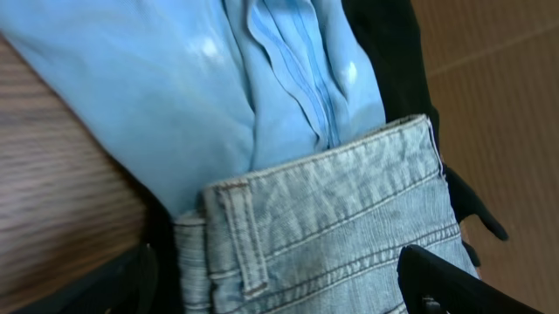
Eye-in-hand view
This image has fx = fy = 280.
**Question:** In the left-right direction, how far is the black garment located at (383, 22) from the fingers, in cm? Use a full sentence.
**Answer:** The horizontal offset in the image from the tool tip to the black garment located at (383, 22) is 8.7 cm right.

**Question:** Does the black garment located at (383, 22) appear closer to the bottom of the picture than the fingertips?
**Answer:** No.

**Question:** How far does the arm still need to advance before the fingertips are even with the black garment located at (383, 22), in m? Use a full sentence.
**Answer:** Along the tool axis, the black garment located at (383, 22) sits beyond the tool tip by 0.188 m.

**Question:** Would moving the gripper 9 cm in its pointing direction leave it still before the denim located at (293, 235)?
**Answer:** no

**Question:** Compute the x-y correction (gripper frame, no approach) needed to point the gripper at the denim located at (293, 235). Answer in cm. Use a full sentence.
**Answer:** The alignment correction needed for the denim located at (293, 235) in the tool frame is 0.9 cm right and 2.9 cm down.

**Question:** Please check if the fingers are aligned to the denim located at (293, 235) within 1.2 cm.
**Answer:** no

